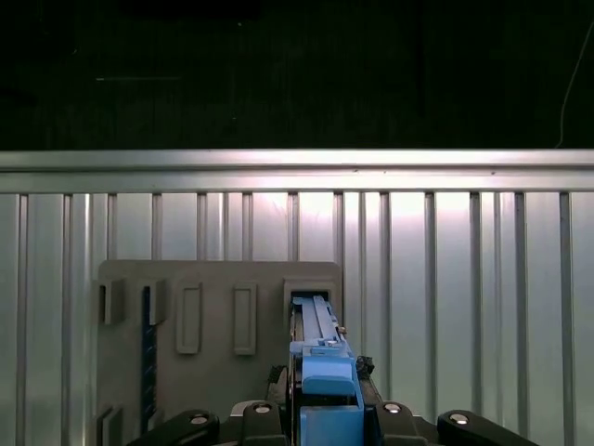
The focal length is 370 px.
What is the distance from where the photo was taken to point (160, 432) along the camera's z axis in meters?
0.103

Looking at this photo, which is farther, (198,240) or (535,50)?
(535,50)

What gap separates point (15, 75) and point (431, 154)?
134.7 cm

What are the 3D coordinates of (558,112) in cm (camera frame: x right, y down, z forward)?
(82.6, -36.2, 114.5)

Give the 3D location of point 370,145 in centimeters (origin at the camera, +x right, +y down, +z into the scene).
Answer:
(23.3, -25.7, 114.3)

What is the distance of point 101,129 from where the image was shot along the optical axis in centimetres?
113.8

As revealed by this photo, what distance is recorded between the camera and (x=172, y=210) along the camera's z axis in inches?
12.55

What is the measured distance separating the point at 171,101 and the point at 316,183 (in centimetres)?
98.1

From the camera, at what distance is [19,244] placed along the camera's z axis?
0.318 meters

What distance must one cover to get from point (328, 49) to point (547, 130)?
0.733 m

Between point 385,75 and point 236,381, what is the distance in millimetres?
1076

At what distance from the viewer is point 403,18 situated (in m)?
1.136

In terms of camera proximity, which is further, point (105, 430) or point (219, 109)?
point (219, 109)

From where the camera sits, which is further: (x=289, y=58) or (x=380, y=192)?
(x=289, y=58)

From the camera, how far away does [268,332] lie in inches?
12.10

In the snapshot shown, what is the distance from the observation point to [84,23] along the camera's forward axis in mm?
1138

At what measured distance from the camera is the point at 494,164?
319 millimetres

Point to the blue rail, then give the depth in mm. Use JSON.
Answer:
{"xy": [319, 367], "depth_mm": 140}
